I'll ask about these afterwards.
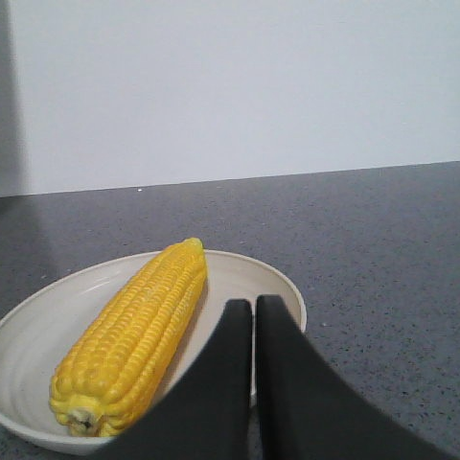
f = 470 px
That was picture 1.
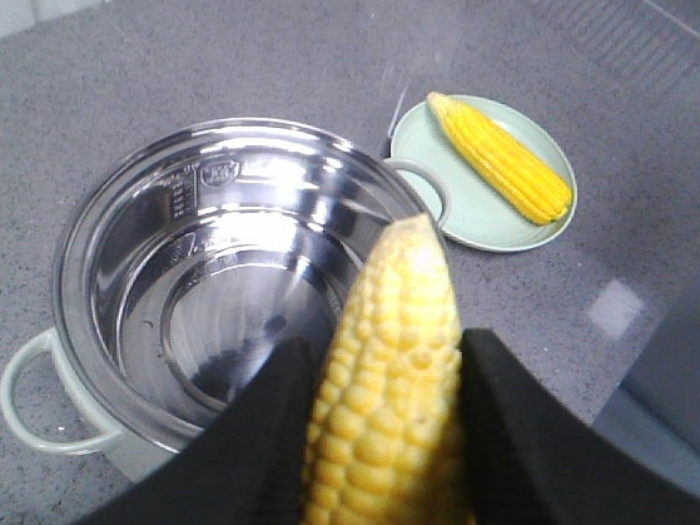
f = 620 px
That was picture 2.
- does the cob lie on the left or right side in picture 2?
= right
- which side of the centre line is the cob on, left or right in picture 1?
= left
